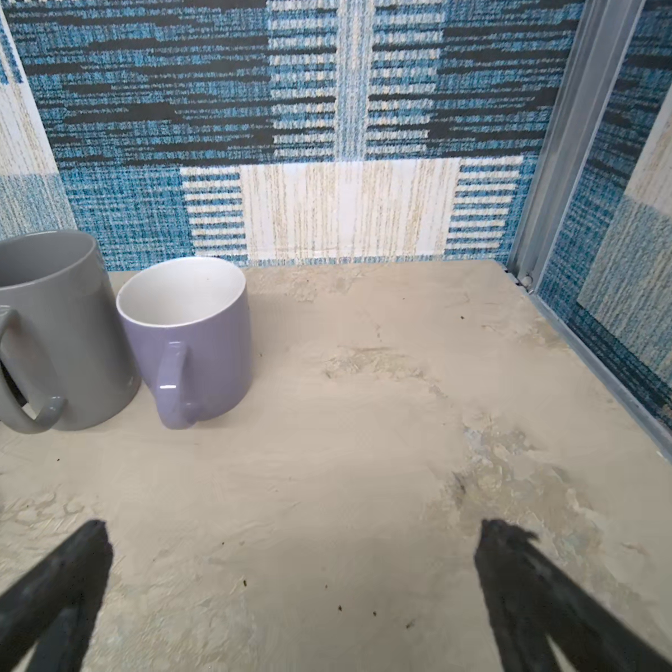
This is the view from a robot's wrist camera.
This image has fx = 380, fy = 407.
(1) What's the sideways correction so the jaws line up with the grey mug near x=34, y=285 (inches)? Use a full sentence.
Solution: The TCP must translate sideways to align with the grey mug near x=34, y=285, by 5.7 in to the left.
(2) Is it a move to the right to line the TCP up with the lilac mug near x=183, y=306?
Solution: No
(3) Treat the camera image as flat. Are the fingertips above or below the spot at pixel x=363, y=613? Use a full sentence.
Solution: In the camera image, the fingertips are above the spot at pixel x=363, y=613.
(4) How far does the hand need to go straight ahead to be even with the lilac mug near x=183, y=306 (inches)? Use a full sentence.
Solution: The remaining forward travel before the fingers are even with the lilac mug near x=183, y=306 is 8.8 in.
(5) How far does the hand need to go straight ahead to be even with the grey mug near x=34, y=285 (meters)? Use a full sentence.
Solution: Projected onto the approach axis, the distance from the fingertips to the grey mug near x=34, y=285 comes to 0.142 m.
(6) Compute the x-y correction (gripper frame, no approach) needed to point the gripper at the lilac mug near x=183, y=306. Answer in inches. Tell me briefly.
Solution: Move 3.4 in to the left and 1.4 in down.
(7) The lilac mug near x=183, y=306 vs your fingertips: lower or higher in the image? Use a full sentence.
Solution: The lilac mug near x=183, y=306 is higher in the image.
